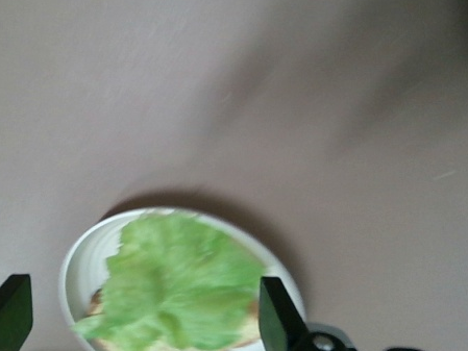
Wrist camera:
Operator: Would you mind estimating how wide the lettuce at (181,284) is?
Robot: 4.6 inches
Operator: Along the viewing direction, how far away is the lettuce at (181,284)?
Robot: 12.0 inches
